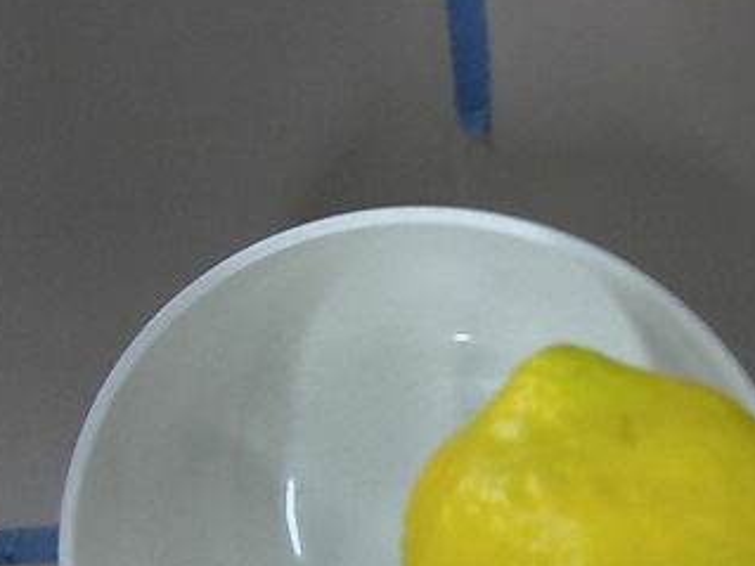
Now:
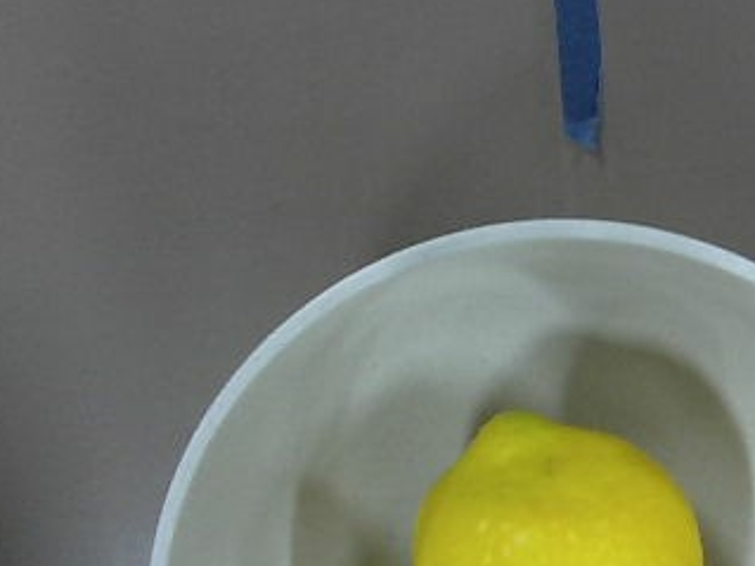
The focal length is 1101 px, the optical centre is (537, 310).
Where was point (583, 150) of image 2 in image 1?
[473, 138]
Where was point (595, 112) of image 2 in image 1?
[485, 103]
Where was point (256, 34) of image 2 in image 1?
[176, 34]
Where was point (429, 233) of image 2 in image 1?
[336, 215]
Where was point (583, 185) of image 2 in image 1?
[475, 171]
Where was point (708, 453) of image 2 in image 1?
hidden
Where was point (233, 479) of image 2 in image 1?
[142, 436]
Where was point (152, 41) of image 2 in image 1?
[82, 41]
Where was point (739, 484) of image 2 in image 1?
hidden
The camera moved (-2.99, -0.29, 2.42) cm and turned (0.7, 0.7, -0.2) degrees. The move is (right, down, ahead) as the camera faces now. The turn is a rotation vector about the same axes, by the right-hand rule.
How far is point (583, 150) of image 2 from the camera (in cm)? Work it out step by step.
Match in image 1: (473, 138)
Lens distortion: small
Corrected for the turn = (473, 138) rotated by (-0.7, -0.7, 0.2) degrees = (460, 151)
Disparity in x = 460 − 583 = -123 px
Pixels from centre = 460 − 537 = -77 px
Depth = (focal length × move right − pixels from centre × move ahead) ÷ disparity = (1101 × (-2.99) − (-77) × 2.42) ÷ (-123) = (-3291.99 − (-186.34)) ÷ (-123) = -3105.65 ÷ (-123) = 25.2 cm
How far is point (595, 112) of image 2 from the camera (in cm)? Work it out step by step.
Match in image 1: (485, 103)
Lens distortion: small
Corrected for the turn = (485, 103) rotated by (-0.7, -0.7, 0.2) degrees = (472, 117)
Disparity in x = 472 − 595 = -123 px
Pixels from centre = 472 − 537 = -65 px
Depth = (focal length × move right − pixels from centre × move ahead) ÷ disparity = (1101 × (-2.99) − (-65) × 2.42) ÷ (-123) = (-3291.99 − (-157.3)) ÷ (-123) = -3134.69 ÷ (-123) = 25.5 cm
